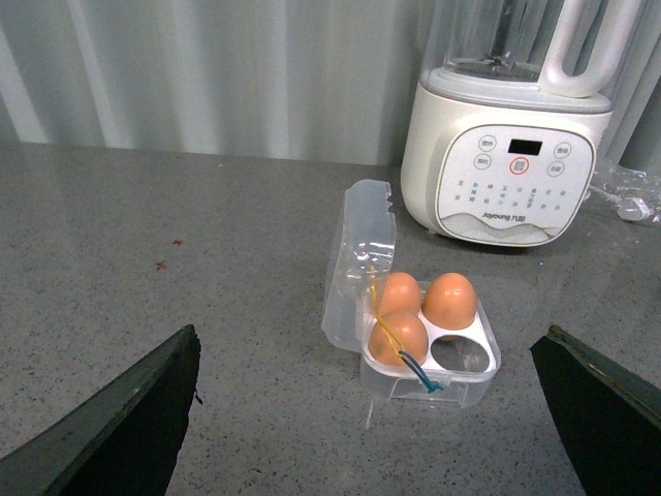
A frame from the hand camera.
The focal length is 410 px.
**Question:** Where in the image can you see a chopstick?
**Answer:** not visible

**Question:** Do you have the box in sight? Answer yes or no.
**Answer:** yes

